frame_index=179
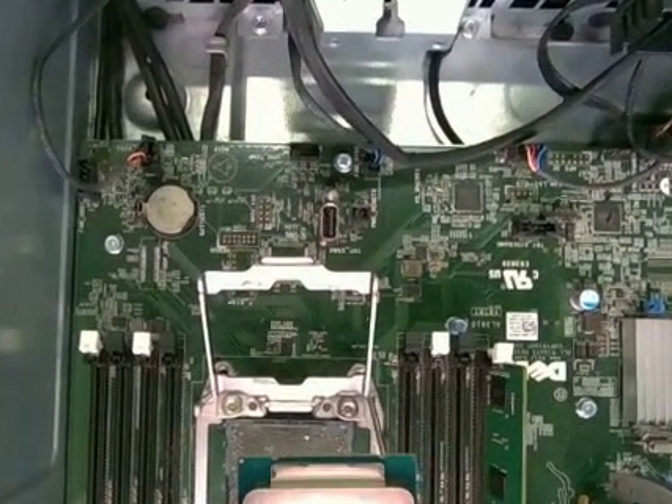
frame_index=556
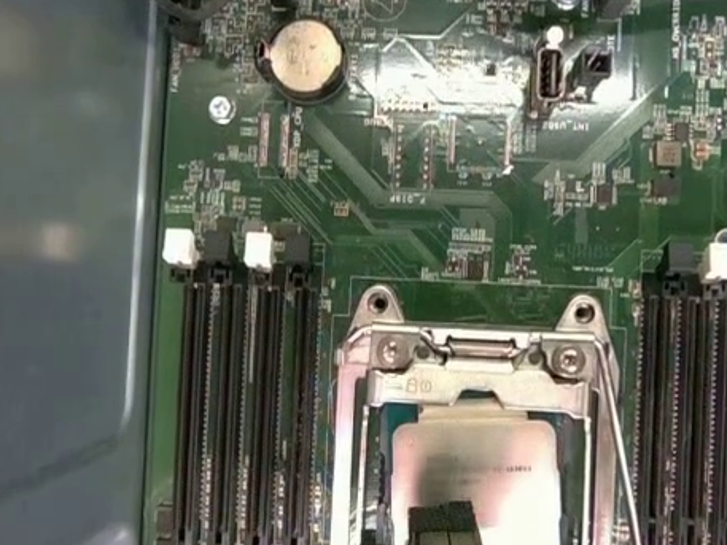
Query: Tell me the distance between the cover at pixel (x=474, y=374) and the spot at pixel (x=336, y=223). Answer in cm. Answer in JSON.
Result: {"result_cm": 5.6}
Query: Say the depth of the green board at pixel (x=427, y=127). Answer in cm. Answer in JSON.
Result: {"result_cm": 17.4}
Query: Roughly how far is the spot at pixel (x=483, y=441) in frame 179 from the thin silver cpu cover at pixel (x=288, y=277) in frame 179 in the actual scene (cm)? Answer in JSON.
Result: {"result_cm": 10.1}
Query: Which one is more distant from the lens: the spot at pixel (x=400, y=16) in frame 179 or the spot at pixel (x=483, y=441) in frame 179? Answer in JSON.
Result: {"result": "spot at pixel (x=483, y=441) in frame 179"}
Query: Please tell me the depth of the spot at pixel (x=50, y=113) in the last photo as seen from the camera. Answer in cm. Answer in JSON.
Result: {"result_cm": 13.4}
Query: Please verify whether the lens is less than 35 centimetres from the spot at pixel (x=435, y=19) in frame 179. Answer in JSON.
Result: {"result": true}
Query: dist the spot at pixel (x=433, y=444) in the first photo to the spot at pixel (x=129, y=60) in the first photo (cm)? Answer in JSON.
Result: {"result_cm": 21.1}
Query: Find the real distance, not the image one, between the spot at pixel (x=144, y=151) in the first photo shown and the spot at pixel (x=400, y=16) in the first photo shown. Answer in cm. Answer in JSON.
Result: {"result_cm": 11.1}
